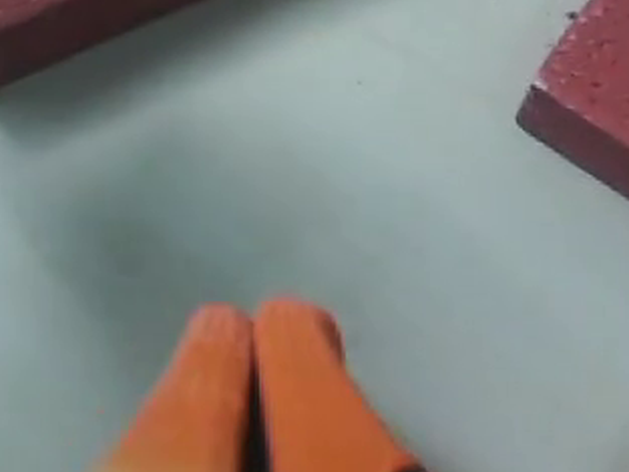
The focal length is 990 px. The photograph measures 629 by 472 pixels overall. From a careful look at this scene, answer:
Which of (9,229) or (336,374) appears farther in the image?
(9,229)

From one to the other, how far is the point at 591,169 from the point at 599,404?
84 millimetres

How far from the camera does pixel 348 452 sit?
8.7 centimetres

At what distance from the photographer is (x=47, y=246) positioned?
38.6cm

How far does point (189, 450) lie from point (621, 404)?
1.007 ft

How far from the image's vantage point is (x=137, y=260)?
1.259ft

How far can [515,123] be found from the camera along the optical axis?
383mm

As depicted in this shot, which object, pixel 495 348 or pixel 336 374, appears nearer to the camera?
pixel 336 374

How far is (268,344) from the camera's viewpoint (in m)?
0.105

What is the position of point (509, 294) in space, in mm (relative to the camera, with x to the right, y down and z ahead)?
(71, 21, 374)

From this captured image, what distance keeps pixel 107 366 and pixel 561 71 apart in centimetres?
19.7

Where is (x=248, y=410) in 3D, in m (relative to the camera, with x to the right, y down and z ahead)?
(-0.006, 0.017, 0.099)

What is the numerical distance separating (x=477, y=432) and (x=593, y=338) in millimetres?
54

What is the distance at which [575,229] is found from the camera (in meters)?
0.376

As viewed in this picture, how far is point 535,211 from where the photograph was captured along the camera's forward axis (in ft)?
1.239

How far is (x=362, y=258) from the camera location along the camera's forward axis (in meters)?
0.379

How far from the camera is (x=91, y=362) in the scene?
379 mm

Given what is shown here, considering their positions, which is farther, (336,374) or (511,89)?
(511,89)

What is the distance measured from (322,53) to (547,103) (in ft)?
0.310

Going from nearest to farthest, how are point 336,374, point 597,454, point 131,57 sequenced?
point 336,374 → point 597,454 → point 131,57

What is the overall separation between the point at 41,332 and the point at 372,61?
0.166m

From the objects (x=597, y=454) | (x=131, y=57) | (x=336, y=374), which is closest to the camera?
(x=336, y=374)

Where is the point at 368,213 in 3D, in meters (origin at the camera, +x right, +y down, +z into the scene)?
(0.021, -0.009, 0.382)
